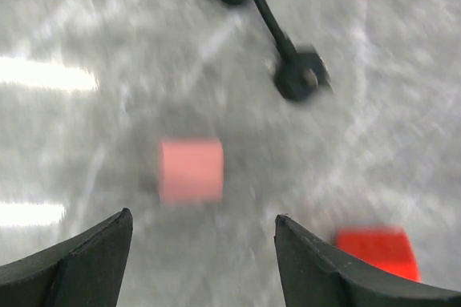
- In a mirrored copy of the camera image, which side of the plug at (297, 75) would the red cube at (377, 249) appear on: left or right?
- left
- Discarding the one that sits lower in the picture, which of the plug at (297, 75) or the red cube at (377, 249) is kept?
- the plug
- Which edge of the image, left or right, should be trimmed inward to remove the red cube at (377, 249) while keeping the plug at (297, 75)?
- right
